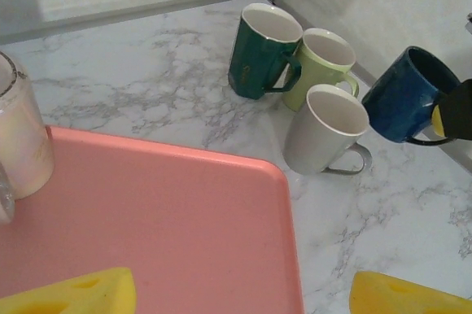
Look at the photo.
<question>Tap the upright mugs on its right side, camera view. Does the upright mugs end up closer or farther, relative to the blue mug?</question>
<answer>Farther.</answer>
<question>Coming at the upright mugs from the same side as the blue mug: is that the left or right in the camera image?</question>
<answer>Right.</answer>
